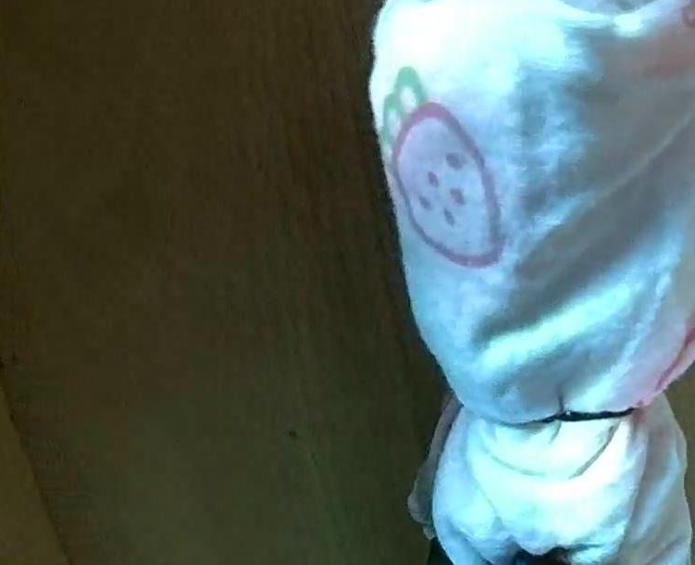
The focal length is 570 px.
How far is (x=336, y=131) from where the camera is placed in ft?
0.38

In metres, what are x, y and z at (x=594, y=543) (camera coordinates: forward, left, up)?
(0.074, -0.037, -0.039)

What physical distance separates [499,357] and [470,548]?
0.04 m

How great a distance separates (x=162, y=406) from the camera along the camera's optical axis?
0.12 metres

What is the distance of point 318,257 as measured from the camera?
0.378ft

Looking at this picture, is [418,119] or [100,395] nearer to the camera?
[418,119]

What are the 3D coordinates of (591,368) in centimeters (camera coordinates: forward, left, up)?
(6.7, -3.1, -1.0)

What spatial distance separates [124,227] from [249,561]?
0.08m

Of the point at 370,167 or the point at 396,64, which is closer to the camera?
the point at 396,64

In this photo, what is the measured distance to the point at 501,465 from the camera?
7.8 cm

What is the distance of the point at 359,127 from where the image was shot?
11.6 cm

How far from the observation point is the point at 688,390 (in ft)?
0.36

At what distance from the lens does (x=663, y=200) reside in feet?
0.20

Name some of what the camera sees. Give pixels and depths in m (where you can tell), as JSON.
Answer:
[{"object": "plywood box", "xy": [128, 310], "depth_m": 0.116}, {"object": "black band", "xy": [574, 416]}]

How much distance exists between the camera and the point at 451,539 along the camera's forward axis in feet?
0.29

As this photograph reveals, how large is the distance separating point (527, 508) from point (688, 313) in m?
0.04

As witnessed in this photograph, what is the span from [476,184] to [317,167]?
0.06 metres

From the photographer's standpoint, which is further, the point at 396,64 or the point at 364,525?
the point at 364,525
